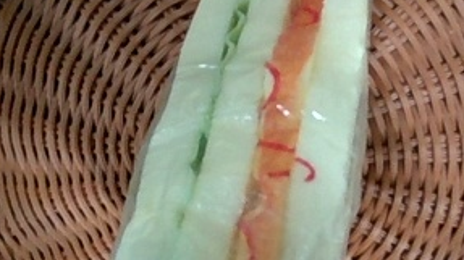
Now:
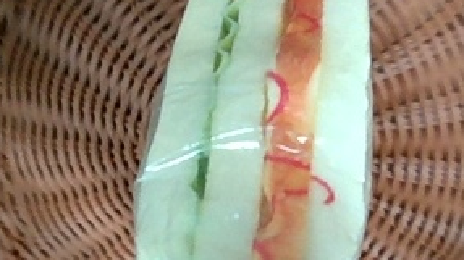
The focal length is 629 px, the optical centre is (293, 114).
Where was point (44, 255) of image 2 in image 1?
[15, 242]
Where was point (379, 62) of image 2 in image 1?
[408, 86]
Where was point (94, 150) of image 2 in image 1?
[86, 138]
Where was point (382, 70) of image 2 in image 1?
[410, 95]
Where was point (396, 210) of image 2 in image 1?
[403, 245]
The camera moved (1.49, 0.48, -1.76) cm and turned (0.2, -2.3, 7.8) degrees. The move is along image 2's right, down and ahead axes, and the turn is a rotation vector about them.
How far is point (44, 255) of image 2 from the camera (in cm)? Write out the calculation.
Match in image 1: (15, 242)
Lens distortion: small
Corrected for the turn = (15, 242) rotated by (-0.2, 2.3, -7.8) degrees = (64, 277)
Disparity in y = 277 - 255 = 22 px
Pixels from centre = 277 - 114 = 163 px
Depth = (focal length * move down - pixels from centre * move ahead) / disparity = (629 * 0.48 - 163 * (-1.76)) / 22 = (301.92 - (-286.88)) / 22 = 588.8 / 22 = 26.8 cm
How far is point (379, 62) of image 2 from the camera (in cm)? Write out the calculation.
Match in image 1: (408, 86)
Lens distortion: small
Corrected for the turn = (408, 86) rotated by (-0.2, 2.3, -7.8) degrees = (429, 71)
Disparity in x = 429 - 379 = 50 px
Pixels from centre = 429 - 293 = 136 px
Depth = (focal length * move right - pixels from centre * move ahead) / disparity = (629 * 1.49 - 136 * (-1.76)) / 50 = (937.21 - (-239.36)) / 50 = 1176.57 / 50 = 23.5 cm
